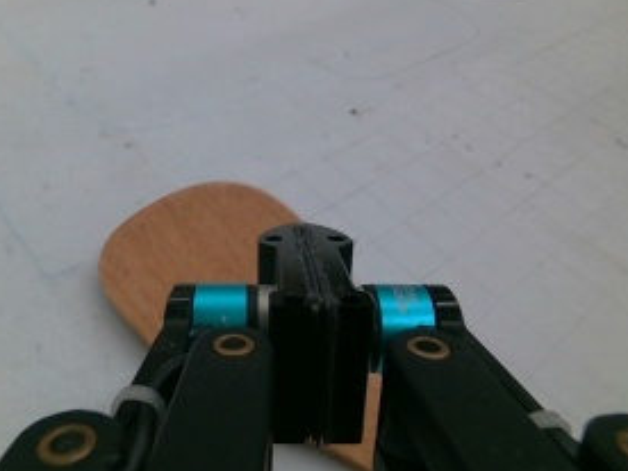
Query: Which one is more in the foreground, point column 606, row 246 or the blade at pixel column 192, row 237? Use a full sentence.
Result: In this photo, of point column 606, row 246 and the blade at pixel column 192, row 237, the one closer to the camera is the blade at pixel column 192, row 237.
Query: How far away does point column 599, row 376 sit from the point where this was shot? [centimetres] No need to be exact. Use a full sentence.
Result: Point column 599, row 376 appears at a camera distance of 18 cm.
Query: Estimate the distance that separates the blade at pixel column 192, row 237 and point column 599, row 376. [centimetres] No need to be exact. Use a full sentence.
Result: A string stretched from the blade at pixel column 192, row 237 to point column 599, row 376 would measure 15 cm.
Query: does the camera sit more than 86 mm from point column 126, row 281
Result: yes
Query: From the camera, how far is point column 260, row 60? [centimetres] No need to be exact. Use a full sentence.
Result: The range from the camera to point column 260, row 60 is 28 cm.
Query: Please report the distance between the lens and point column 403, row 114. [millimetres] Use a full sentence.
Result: In camera coordinates, point column 403, row 114 has a depth of 269 mm.
